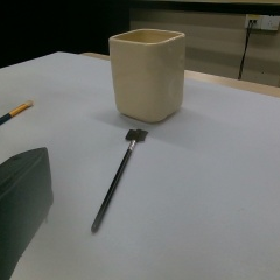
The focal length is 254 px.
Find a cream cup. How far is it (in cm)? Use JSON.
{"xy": [148, 76], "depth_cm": 31.2}
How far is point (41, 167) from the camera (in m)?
0.081
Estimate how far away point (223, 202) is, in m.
0.232
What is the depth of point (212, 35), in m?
1.489
